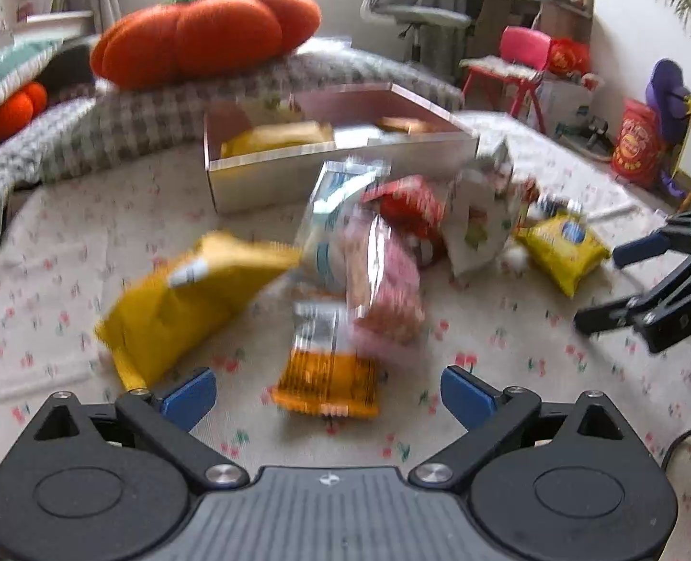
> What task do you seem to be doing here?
Sorting packets into a box
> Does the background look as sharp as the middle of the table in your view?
No, it's slightly blurrier
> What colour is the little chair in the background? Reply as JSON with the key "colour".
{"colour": "pink"}
> depth of the small orange-and-silver foil sachet at (326,367)
Roughly is fine. Reply in plain English.
The depth of the small orange-and-silver foil sachet at (326,367) is 171 mm.
